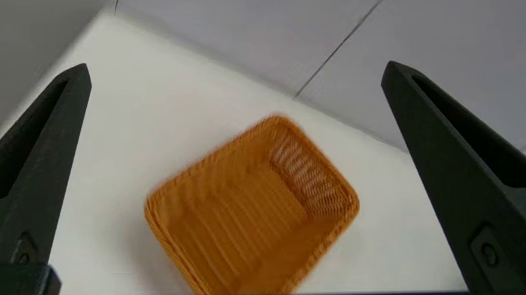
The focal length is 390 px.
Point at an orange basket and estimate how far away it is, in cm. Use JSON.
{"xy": [249, 216], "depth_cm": 60.1}
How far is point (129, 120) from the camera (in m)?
0.628
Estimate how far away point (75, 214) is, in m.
0.514
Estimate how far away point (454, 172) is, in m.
0.089
